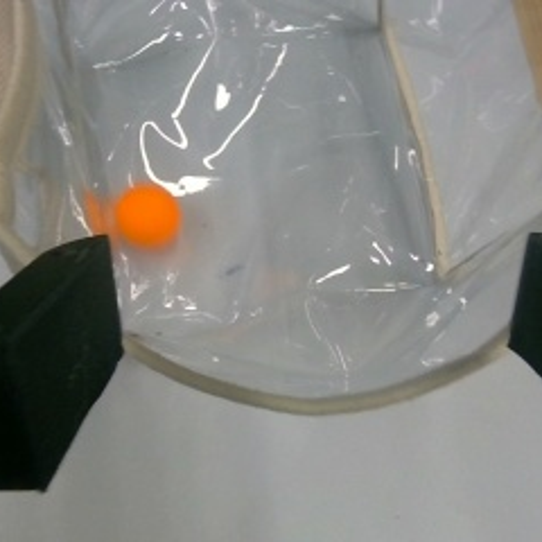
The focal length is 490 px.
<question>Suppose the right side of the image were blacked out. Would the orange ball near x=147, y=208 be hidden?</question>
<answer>no</answer>
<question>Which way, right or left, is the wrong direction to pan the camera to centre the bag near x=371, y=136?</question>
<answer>left</answer>
